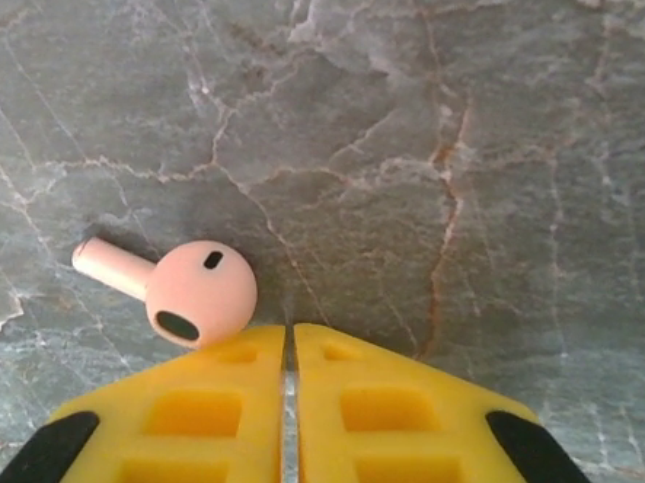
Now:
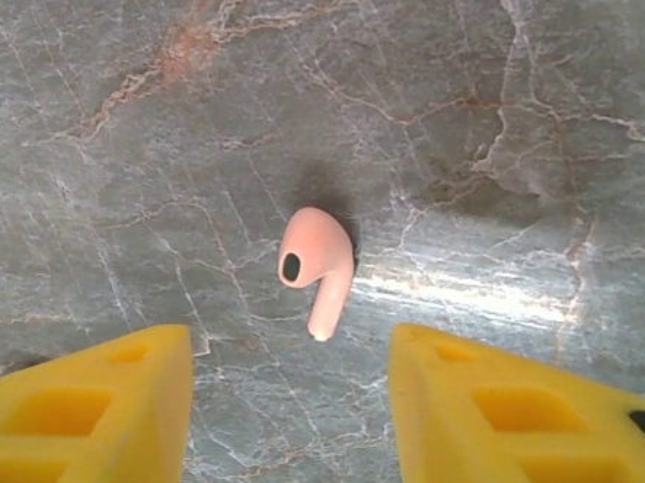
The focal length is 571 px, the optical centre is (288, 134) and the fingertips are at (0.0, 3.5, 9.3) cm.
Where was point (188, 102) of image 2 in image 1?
out of view
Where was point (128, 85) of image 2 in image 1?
out of view
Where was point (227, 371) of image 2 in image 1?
[48, 336]
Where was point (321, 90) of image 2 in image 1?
out of view
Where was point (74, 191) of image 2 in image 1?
out of view
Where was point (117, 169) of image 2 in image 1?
out of view
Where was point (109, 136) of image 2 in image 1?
out of view
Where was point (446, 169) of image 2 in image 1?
[255, 42]
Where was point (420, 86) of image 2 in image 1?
out of view
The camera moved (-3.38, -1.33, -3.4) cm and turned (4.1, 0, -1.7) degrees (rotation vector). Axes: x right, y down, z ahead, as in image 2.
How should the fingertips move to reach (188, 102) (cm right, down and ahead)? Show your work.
Match in image 1: out of view, so can't triangulate
Estimated depth ≈ 12.0 cm
Right of the camera = (x − centre x) × depth ÷ focal length = (188 − 288) × 12.0 ÷ 571 = -2.1 cm
Down from the camera = (y − centre y) × depth ÷ focal length = (102 − 134) × 12.0 ÷ 571 = -0.7 cm
Offset = (right, down, depth) − fingertips = (-2.1, -0.7, 12.0) − (0.0, 3.5, 9.3) = (-2.1, -4.2, 2.7) cm
If I closed now, would that point be between the fingertips? no
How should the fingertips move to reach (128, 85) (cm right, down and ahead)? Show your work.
Match in image 1: out of view, so can't triangulate
Estimated depth ≈ 12.4 cm
Right of the camera = (x − centre x) × depth ÷ focal length = (128 − 288) × 12.4 ÷ 571 = -3.5 cm
Down from the camera = (y − centre y) × depth ÷ focal length = (85 − 134) × 12.4 ÷ 571 = -1.1 cm
Offset = (right, down, depth) − fingertips = (-3.5, -1.1, 12.4) − (0.0, 3.5, 9.3) = (-3.5, -4.6, 3.1) cm
If I closed now, would that point be between the fingertips? no
